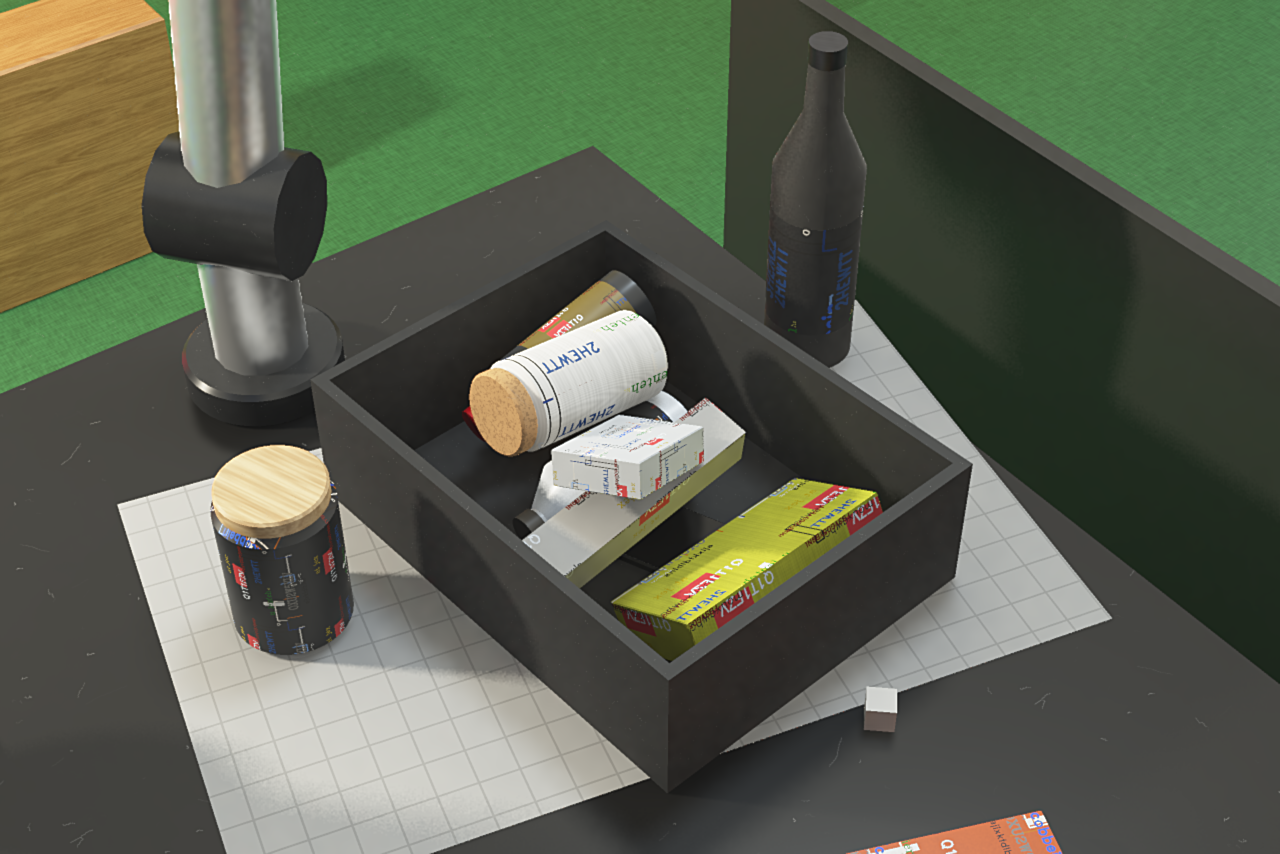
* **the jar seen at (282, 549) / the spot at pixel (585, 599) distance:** 0.22m
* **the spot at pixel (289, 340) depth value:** 1.58m
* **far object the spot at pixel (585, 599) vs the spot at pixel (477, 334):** the spot at pixel (477, 334)
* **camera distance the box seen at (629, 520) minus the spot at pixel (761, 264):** -0.69m
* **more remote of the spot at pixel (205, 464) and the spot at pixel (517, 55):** the spot at pixel (517, 55)
